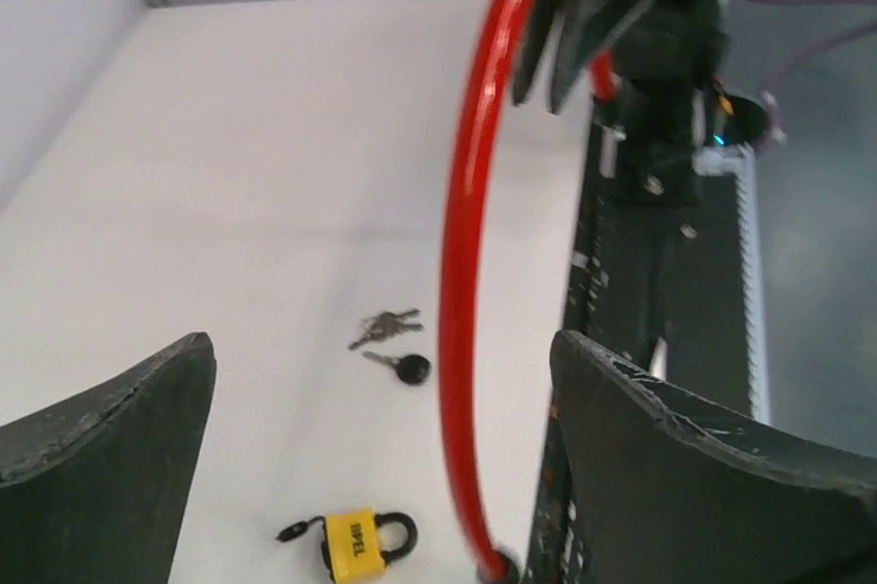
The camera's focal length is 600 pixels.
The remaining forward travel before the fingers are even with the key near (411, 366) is 176 mm.
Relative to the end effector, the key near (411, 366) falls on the right.
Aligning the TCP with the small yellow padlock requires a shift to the left.
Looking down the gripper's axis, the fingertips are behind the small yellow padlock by 24 mm.
